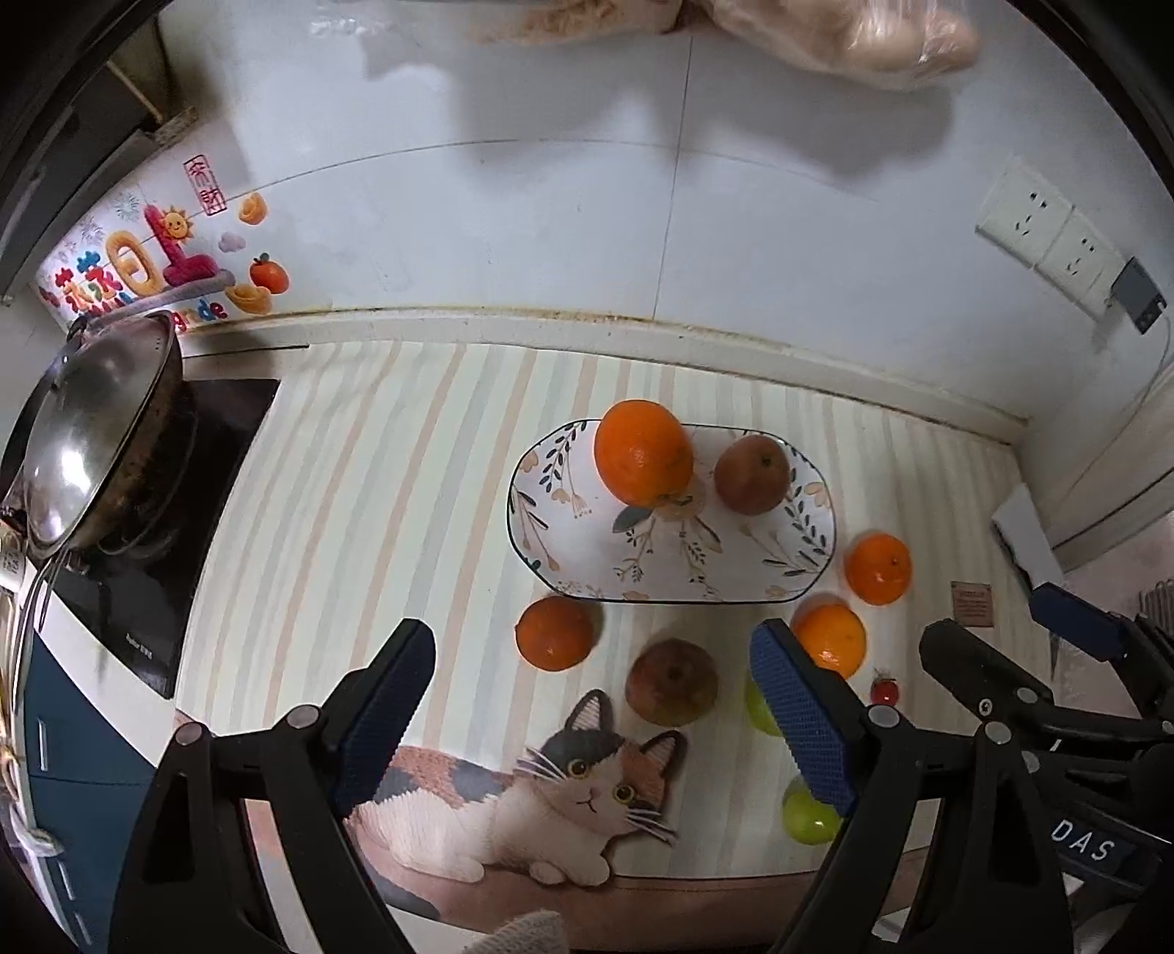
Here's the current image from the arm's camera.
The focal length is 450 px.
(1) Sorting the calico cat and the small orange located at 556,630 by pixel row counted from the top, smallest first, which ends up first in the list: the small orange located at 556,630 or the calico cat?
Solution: the small orange
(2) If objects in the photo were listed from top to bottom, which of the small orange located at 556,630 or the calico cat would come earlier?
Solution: the small orange
